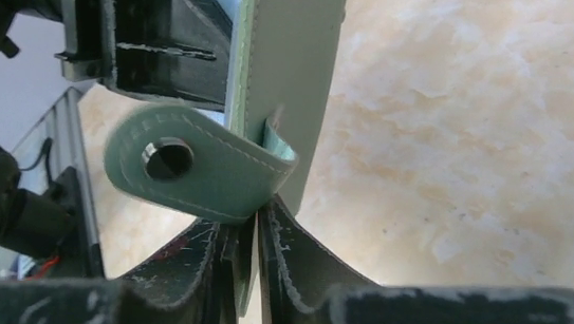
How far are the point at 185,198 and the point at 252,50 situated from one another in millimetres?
43

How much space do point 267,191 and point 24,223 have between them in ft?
1.37

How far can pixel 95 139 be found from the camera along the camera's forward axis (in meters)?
0.58

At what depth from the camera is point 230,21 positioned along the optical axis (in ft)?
0.62

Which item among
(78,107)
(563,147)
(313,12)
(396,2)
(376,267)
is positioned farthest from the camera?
(78,107)

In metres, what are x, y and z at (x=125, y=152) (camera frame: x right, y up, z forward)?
(-0.031, 0.002, 0.085)

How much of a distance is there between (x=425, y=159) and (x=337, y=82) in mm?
108

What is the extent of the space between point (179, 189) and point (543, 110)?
0.770 feet

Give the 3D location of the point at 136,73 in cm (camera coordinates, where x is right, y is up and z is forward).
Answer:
(-7.0, 4.1, 20.7)

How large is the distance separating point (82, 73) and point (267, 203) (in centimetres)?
13.1

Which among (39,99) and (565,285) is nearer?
(565,285)

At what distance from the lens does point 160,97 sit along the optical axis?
202mm

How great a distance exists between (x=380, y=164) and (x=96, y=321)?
284 millimetres

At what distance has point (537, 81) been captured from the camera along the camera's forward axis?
268mm

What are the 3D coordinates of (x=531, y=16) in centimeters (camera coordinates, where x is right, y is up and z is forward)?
(15.3, 9.2, 28.9)

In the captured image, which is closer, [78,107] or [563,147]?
[563,147]

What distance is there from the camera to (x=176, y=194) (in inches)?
3.74

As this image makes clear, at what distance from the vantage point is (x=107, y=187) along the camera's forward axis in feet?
1.65

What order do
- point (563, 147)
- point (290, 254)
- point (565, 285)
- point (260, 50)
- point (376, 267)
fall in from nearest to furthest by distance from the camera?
point (290, 254) → point (260, 50) → point (565, 285) → point (563, 147) → point (376, 267)

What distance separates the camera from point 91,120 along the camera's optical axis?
0.61 meters

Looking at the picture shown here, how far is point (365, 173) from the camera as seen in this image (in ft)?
1.02

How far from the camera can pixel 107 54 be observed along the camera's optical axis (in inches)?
7.93

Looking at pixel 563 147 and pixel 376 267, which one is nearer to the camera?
pixel 563 147
